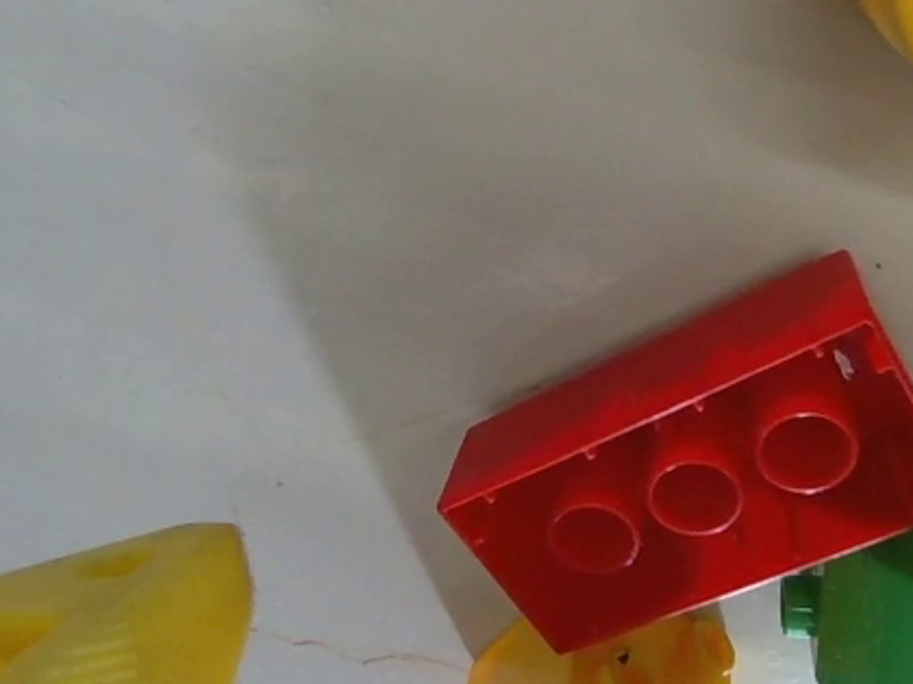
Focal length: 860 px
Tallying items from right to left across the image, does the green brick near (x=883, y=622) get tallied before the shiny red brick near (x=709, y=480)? Yes
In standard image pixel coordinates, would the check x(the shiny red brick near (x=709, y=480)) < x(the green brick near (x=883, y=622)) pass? Yes
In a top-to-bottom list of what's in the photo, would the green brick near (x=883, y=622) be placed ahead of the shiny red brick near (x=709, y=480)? No
